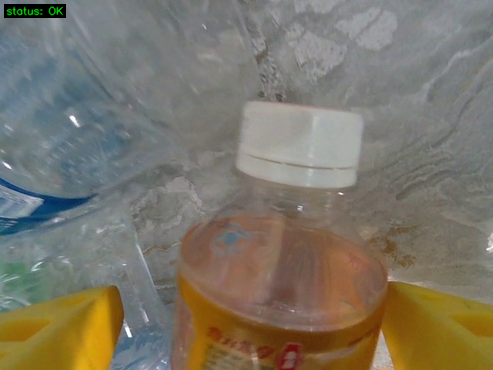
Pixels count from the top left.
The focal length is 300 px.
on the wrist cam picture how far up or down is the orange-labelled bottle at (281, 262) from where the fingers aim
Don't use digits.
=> Up two centimetres.
